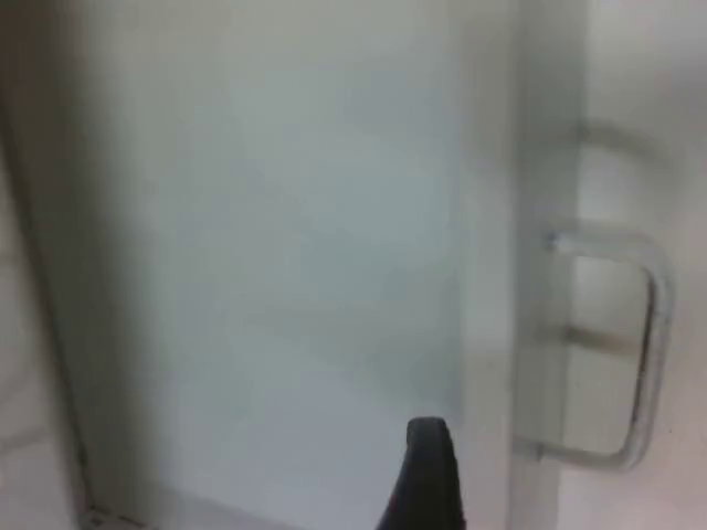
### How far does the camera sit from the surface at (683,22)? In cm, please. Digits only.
16.8

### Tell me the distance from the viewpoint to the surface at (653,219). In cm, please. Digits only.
18.9

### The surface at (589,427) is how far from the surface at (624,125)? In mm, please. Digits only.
98

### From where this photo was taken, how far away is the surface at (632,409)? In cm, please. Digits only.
21.2

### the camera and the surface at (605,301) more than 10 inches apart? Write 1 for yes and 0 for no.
0

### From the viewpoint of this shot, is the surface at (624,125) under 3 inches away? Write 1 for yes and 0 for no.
0

